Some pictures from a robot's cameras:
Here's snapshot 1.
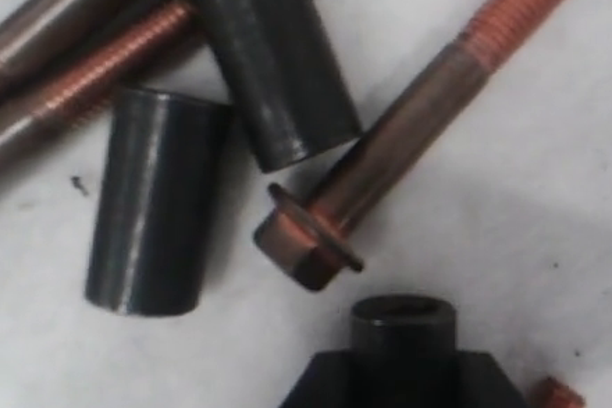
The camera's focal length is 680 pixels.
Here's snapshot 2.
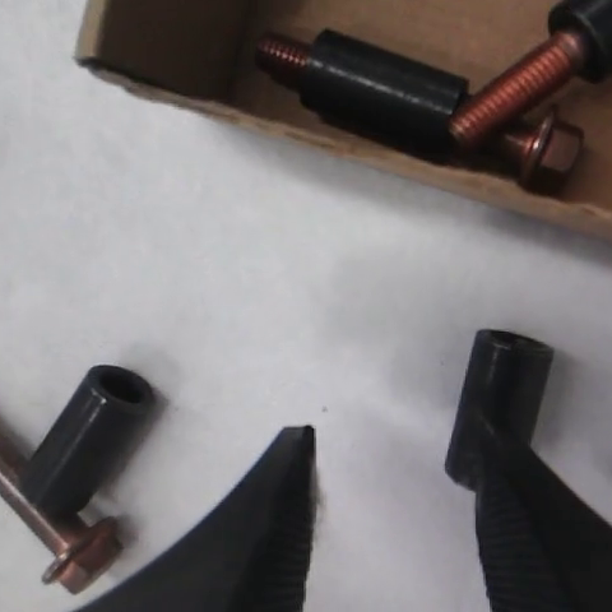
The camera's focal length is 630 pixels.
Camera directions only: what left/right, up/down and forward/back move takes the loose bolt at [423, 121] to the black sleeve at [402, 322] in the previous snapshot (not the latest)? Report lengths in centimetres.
left: 0, down: 3, back: 1
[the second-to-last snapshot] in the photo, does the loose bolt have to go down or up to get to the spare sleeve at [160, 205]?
down
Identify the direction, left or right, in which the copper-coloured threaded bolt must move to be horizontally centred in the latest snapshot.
left
